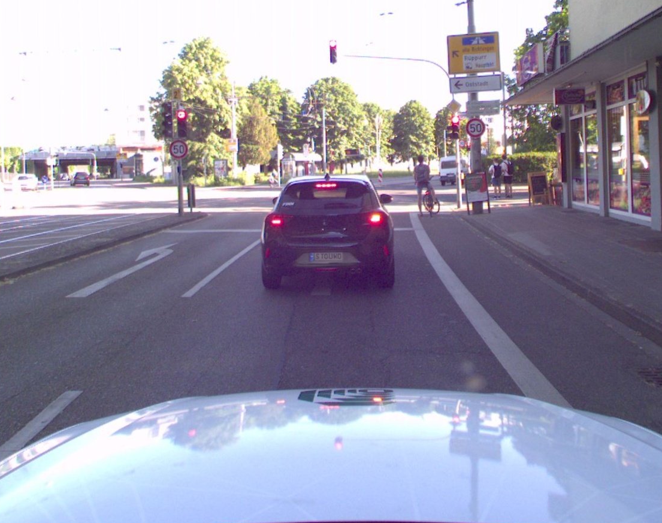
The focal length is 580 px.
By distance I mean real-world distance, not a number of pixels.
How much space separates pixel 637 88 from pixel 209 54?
2044 inches

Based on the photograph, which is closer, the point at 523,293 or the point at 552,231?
the point at 523,293

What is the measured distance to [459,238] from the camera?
12.1m

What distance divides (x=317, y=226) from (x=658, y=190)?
7.13m

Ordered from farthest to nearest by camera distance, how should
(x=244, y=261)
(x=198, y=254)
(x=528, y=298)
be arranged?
(x=198, y=254), (x=244, y=261), (x=528, y=298)

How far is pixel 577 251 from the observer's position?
894 cm

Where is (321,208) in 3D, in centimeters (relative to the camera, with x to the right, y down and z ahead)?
(-11, -67, 716)

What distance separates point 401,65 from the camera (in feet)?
55.6

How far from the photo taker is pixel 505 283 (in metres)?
7.57

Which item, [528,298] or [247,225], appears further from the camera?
[247,225]

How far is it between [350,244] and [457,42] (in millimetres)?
12042

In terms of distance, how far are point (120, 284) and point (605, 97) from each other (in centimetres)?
1133

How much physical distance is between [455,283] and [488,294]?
28.0 inches

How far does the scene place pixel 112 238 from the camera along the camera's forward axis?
40.1ft

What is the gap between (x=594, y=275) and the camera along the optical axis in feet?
23.6

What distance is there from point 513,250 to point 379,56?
12.3 metres

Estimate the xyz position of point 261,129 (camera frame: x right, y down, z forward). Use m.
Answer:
(-7.92, -15.07, 65.46)

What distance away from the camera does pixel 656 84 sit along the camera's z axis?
1011 cm

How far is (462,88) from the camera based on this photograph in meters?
16.9

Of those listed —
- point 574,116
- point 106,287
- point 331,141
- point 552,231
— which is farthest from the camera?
point 331,141

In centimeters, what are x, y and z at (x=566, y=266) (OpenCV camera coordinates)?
(316, 4, 785)

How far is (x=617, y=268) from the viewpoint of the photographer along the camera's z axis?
7.54 metres

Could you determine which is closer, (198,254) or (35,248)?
(198,254)
